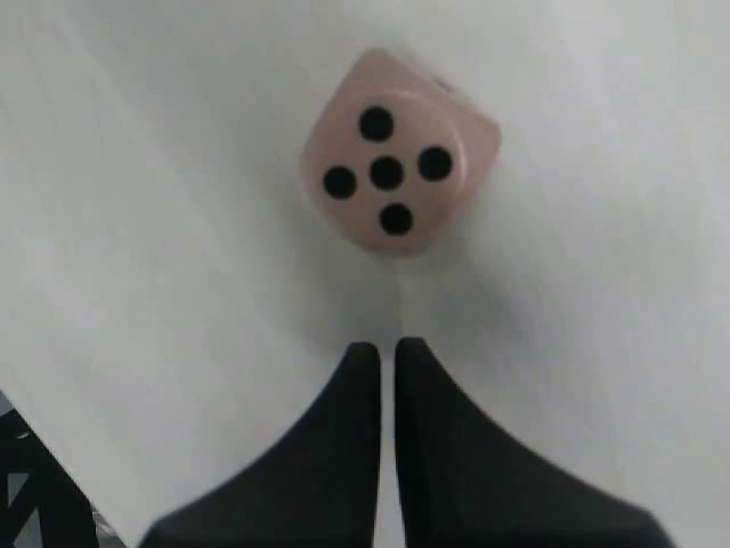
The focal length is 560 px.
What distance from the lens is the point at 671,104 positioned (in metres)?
0.110

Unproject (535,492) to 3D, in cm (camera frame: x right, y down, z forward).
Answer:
(1.8, 2.6, 6.1)

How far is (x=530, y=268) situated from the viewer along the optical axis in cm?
12.6

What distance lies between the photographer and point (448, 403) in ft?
0.286

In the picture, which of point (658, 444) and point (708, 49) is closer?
point (708, 49)

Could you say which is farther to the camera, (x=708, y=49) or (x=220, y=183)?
(x=220, y=183)

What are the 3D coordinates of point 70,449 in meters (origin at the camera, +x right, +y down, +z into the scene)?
(-0.086, 0.057, 0.165)

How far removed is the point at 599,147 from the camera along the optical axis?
0.115 metres

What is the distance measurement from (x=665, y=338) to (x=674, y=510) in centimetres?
5.1

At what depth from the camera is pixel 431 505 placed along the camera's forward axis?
0.061 metres

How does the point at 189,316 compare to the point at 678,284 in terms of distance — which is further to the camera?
the point at 189,316

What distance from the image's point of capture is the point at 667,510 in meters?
0.145

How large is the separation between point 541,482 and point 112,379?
127 millimetres

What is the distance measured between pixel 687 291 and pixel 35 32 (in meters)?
0.154

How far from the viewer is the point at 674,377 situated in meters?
0.132

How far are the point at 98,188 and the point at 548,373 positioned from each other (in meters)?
0.116

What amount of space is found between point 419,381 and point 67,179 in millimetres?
98

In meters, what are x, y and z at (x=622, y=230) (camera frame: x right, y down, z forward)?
(0.055, -0.005, 0.120)

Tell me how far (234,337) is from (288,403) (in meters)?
0.023

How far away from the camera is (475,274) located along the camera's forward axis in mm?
128

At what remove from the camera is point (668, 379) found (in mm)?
132
